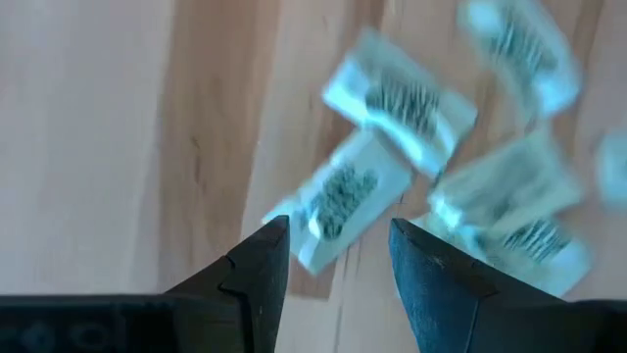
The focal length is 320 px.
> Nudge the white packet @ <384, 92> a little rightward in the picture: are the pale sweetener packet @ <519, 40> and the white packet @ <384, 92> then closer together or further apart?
closer together
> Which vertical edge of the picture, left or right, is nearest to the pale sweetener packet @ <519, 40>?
right
